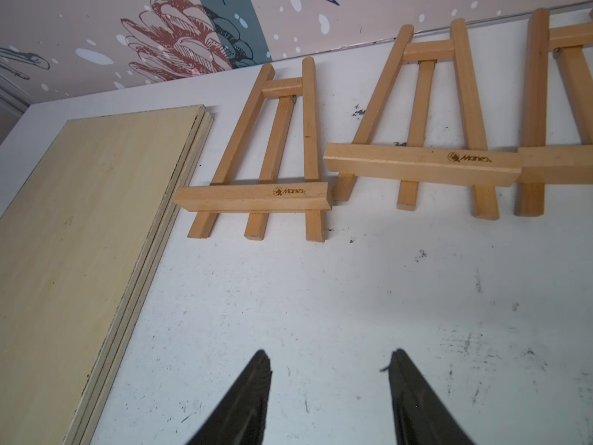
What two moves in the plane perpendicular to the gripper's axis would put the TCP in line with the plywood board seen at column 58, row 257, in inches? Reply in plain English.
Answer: In the tool frame, pointing the fingers straight at the plywood board seen at column 58, row 257 calls for a shift of 14.2 inches left and 4.0 inches down.
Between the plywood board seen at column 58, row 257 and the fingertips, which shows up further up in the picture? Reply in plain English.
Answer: In the picture, the plywood board seen at column 58, row 257 appears further up.
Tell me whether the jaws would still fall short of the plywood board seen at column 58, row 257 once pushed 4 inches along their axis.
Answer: yes
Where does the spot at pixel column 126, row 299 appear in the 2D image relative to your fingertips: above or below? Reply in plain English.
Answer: The spot at pixel column 126, row 299 appears above the fingertips in the 2D image.
